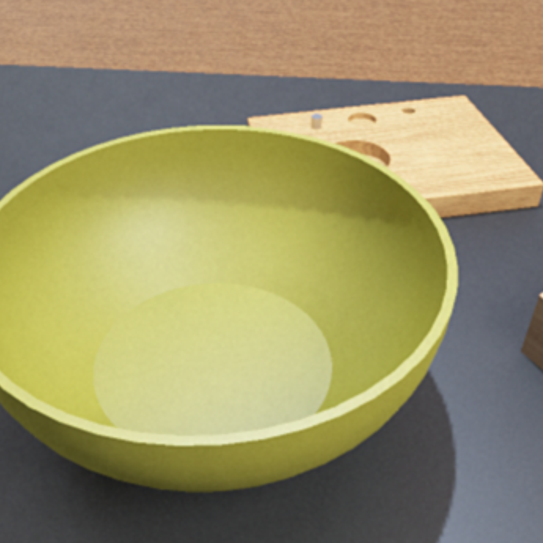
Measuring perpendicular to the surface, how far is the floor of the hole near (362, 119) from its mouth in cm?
0.6 centimeters
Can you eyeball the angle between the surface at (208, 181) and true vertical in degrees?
20 degrees
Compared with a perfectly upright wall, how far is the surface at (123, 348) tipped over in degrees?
90 degrees
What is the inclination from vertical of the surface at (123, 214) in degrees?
28 degrees
